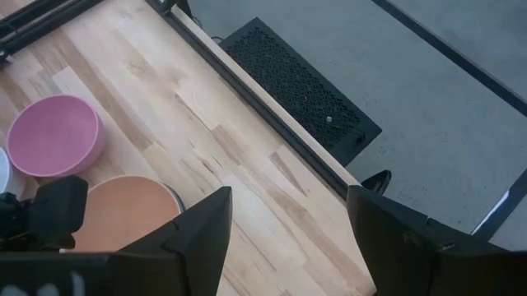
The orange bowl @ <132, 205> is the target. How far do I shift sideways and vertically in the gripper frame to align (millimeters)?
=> Move 243 mm left and 200 mm down.
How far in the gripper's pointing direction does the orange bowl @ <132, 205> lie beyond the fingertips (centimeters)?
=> 30.6 cm ahead.
